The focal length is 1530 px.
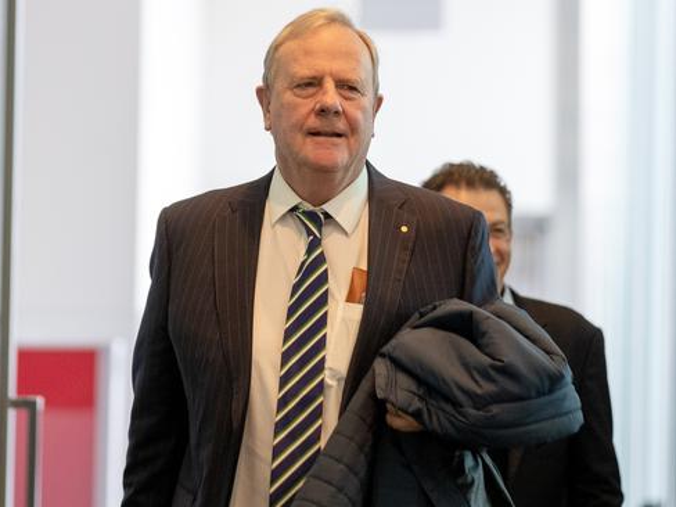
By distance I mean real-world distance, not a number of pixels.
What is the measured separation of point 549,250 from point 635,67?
2298 millimetres

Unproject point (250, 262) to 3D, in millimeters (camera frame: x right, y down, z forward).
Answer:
(-154, 16, 2677)

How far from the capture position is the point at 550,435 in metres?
2.44

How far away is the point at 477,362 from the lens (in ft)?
7.92

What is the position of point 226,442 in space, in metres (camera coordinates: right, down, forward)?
(-0.19, 0.32, 2.57)

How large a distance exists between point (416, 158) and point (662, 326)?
2.96 meters

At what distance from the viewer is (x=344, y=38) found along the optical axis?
2648 mm

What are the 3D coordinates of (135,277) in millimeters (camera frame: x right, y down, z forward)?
(-1086, 130, 8185)

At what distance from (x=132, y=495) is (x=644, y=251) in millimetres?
5420

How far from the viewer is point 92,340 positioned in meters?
8.23

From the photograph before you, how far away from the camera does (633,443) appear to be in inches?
316

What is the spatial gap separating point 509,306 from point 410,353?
0.24 m

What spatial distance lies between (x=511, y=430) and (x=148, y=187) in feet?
20.7

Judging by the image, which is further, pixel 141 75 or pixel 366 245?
pixel 141 75

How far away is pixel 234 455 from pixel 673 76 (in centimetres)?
477

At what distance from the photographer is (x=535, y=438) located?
241cm

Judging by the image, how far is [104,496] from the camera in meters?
8.32

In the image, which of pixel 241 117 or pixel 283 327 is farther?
pixel 241 117

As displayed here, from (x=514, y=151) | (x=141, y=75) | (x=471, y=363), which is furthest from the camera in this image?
(x=514, y=151)

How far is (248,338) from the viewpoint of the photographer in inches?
102

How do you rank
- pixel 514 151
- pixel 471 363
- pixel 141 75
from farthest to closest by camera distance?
pixel 514 151 → pixel 141 75 → pixel 471 363

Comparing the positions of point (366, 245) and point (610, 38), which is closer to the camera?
point (366, 245)

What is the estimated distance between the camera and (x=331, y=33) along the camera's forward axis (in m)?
2.65
